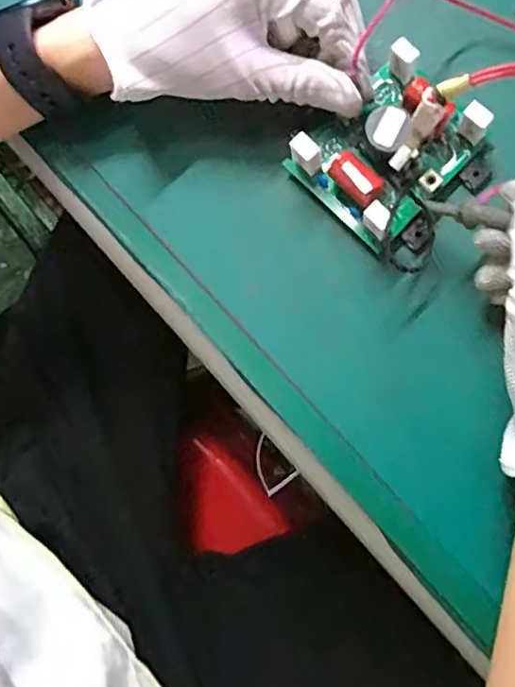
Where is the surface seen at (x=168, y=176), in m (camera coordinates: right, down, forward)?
(-0.047, -0.096, 0.328)

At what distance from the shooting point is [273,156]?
315 millimetres

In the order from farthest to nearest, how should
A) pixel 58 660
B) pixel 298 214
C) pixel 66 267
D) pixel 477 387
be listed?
pixel 66 267 → pixel 58 660 → pixel 298 214 → pixel 477 387

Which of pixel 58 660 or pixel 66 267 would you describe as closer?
pixel 58 660

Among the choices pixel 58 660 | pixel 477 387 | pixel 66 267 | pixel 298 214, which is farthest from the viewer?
pixel 66 267

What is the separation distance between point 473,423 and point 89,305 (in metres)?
0.459

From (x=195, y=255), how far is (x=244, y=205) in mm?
38

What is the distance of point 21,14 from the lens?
0.281m

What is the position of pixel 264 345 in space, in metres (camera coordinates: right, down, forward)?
(0.006, -0.002, 0.312)

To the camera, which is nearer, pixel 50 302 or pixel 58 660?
pixel 58 660

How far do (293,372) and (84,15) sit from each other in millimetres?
207

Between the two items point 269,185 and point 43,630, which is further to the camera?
point 43,630

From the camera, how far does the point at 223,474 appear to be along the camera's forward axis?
0.644 metres

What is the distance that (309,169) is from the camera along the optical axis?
295 mm

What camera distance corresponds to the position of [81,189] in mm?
340

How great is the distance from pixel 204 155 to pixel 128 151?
1.72 inches

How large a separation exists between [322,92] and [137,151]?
4.51 inches

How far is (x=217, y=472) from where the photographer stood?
64.4cm

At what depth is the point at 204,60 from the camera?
269 mm

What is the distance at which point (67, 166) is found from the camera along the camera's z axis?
34.1 centimetres

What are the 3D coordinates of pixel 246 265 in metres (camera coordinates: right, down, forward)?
(-0.004, -0.045, 0.317)

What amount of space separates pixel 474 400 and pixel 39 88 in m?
0.268

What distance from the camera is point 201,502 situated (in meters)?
0.632
